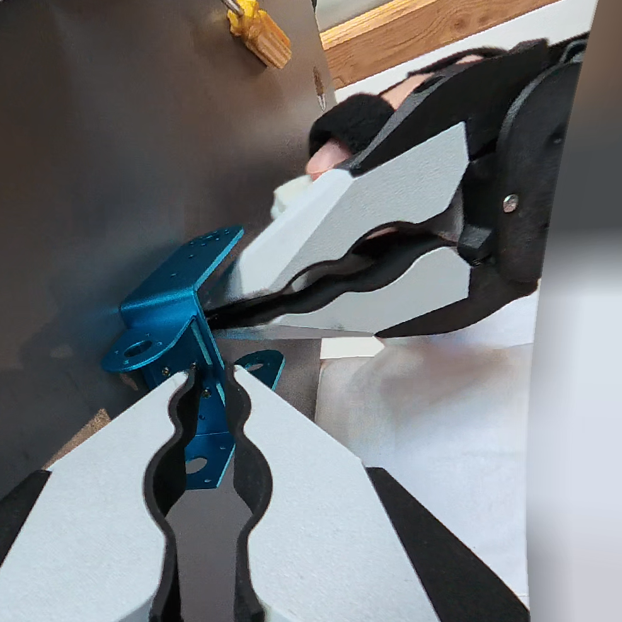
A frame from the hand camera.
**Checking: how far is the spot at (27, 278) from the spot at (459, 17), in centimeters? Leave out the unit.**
250.7

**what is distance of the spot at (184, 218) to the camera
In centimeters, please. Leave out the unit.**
20.2

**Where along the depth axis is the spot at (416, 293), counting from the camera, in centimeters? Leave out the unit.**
20.7

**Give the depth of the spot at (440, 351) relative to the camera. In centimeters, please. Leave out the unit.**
33.9

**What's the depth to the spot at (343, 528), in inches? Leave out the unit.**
3.1

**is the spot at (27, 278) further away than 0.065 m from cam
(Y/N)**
Y

